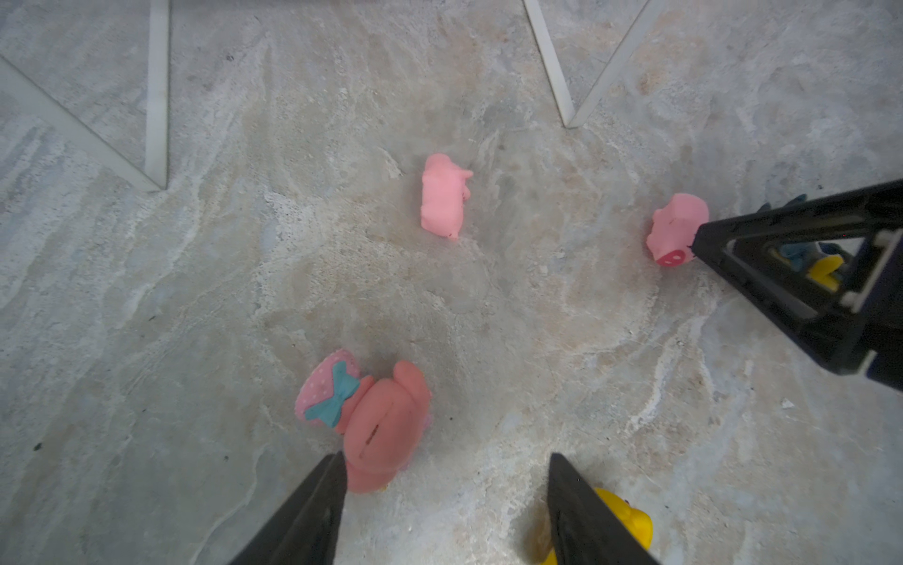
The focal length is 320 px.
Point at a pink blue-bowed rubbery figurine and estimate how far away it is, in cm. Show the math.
Location: (377, 413)
Edges: (331, 354), (407, 462)
Size in the image = √((407 - 331)² + (462 - 354)²) = 132 px
True size ≈ 5.9 cm
Distance from the camera = focal length × true size / size in the image = 320 × 5.9 / 132 = 14.3 cm
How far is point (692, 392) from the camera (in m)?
0.197
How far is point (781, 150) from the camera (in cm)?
25.3
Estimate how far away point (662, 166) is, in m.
0.238
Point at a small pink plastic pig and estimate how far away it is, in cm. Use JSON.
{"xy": [682, 216], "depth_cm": 19.6}
